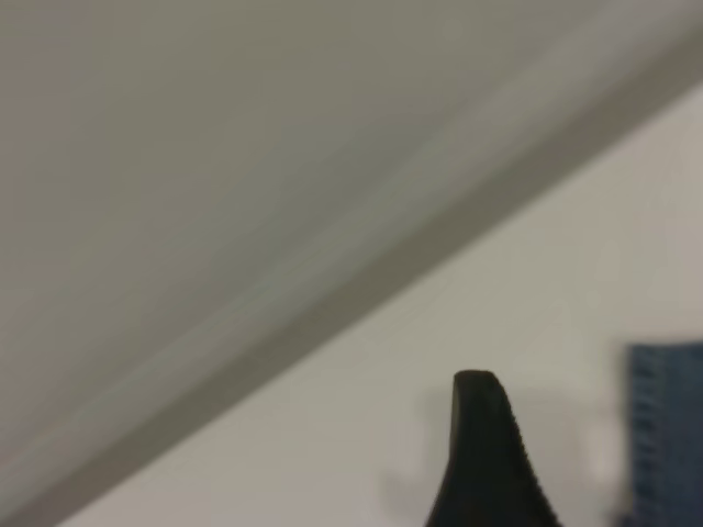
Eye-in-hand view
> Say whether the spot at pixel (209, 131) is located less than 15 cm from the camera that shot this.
no
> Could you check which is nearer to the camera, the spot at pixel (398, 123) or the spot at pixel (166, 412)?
the spot at pixel (398, 123)
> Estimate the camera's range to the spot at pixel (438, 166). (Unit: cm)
48.8 cm
